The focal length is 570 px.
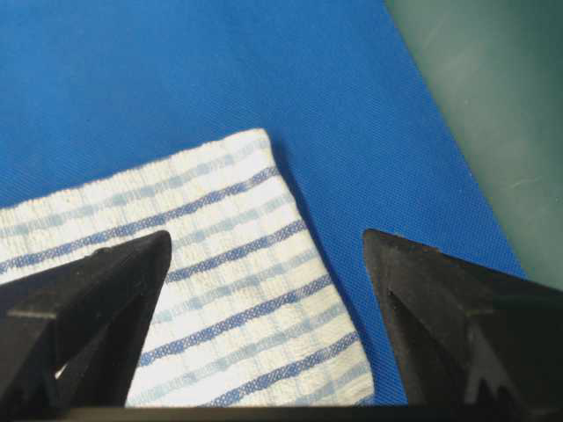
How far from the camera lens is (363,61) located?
310 millimetres

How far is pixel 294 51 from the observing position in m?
0.31

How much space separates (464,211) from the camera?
283 mm

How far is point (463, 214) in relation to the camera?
28.2cm

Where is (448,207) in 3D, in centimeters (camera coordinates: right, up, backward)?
(8.4, 0.5, -28.2)

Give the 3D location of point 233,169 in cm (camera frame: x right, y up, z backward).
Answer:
(-2.1, 2.3, -27.0)

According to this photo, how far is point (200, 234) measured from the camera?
257 mm

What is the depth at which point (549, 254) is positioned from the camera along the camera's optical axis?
0.27 meters

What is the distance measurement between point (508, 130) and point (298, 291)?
0.13 meters

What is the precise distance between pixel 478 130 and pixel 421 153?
3.2cm

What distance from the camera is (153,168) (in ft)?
0.87

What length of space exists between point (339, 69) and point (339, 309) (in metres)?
0.13

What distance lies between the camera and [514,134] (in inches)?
11.14

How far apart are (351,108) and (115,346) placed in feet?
0.67

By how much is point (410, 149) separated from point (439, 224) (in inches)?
1.68

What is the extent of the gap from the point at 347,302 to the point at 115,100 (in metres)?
0.15

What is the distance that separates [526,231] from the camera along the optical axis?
27.9cm

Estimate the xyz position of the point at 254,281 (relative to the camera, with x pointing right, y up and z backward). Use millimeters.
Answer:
(-10, -28, -251)
